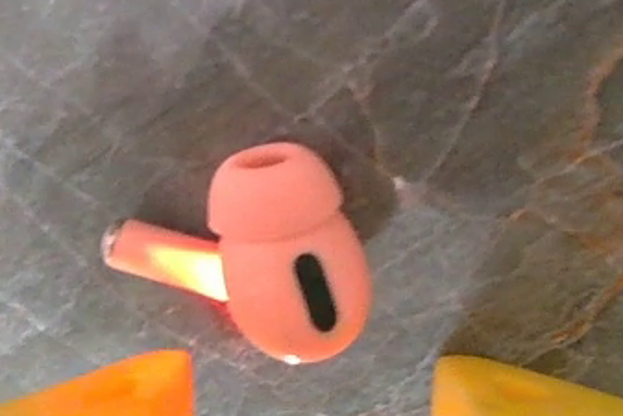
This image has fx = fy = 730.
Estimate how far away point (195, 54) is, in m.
0.076
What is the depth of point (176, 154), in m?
0.083
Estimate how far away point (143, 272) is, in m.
0.091
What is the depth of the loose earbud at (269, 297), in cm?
8.4
